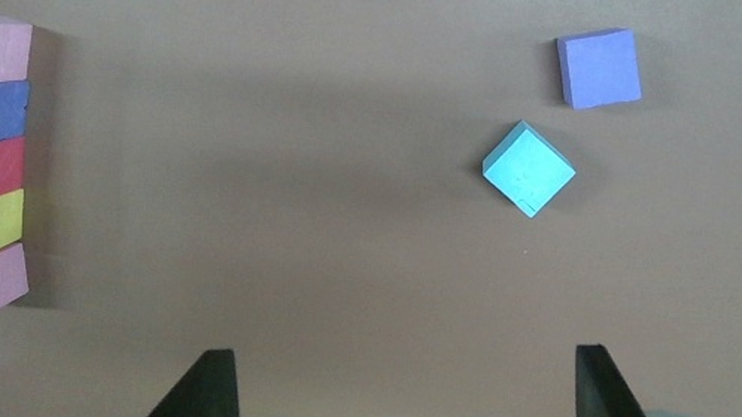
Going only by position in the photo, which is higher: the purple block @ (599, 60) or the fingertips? the purple block @ (599, 60)
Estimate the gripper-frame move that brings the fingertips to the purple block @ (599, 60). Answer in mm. 146 to the right, then 92 up, then 345 forward
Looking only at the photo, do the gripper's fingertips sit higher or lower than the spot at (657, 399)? higher
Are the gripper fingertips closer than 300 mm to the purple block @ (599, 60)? no
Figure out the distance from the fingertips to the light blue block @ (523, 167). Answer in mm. 369
